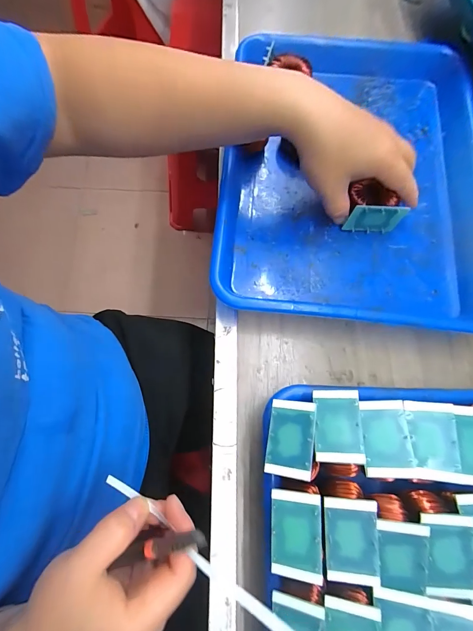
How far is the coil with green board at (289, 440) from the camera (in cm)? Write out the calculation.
Edge pixels: (295, 401), (287, 478)
Actual span ≈ 5.4 cm
Span in the image = √((295 − 287)² + (478 − 401)²) = 77 px
Focal length ≈ 310 px
Distance from the camera = focal length × actual span ÷ span in the image = 310 × 5.4 ÷ 77 = 21.7 cm
